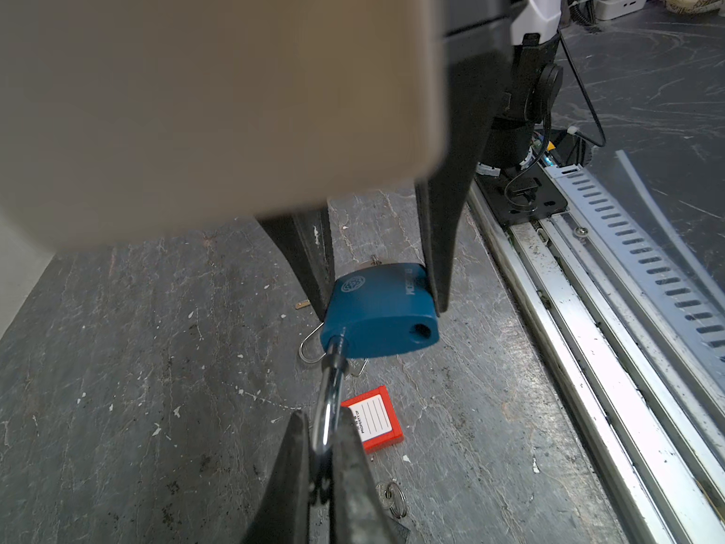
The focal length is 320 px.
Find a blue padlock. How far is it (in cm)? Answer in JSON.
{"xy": [380, 313], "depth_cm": 9.8}
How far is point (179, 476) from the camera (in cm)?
29.1
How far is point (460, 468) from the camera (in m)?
0.238
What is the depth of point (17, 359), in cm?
44.6
